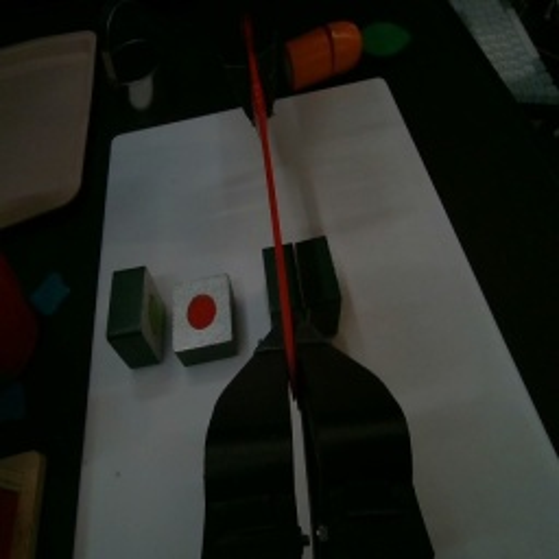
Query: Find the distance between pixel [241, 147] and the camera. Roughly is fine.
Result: Maybe 0.31 m.
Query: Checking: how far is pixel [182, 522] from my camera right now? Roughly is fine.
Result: Looks like 0.18 m.
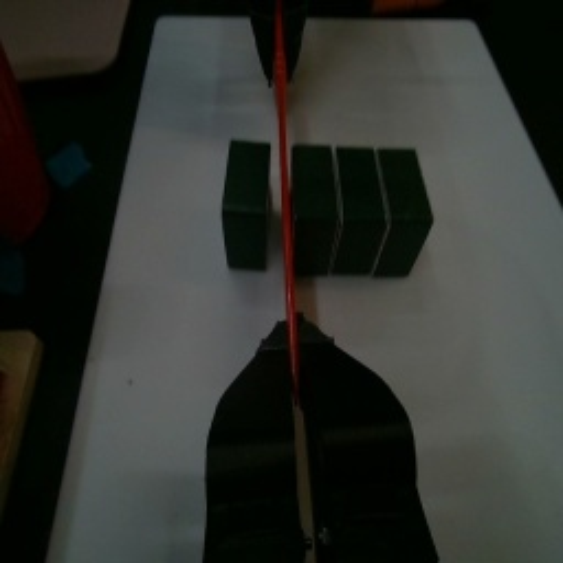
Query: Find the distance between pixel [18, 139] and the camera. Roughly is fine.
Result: Maybe 0.17 m.
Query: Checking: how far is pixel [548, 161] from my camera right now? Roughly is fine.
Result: Looks like 0.22 m.
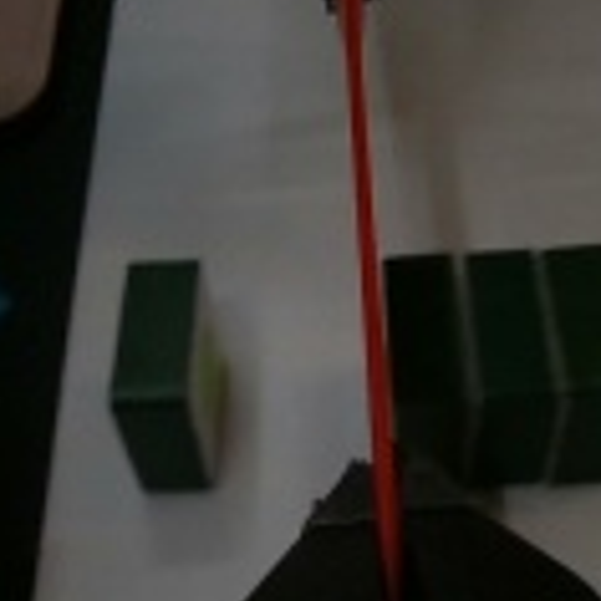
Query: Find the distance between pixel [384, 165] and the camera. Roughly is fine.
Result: Maybe 0.28 m.
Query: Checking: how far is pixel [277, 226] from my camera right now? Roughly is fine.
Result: Looks like 0.27 m.
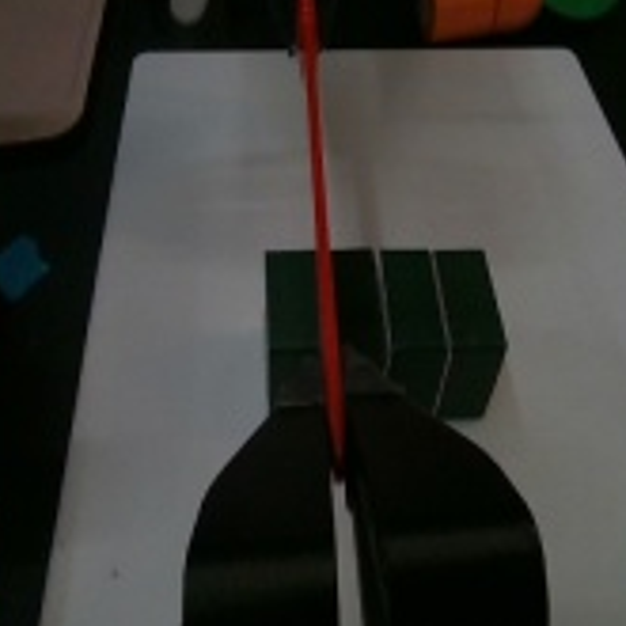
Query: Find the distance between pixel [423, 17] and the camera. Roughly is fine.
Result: Maybe 0.37 m.
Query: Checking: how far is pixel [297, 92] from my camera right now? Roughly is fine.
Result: Looks like 0.33 m.
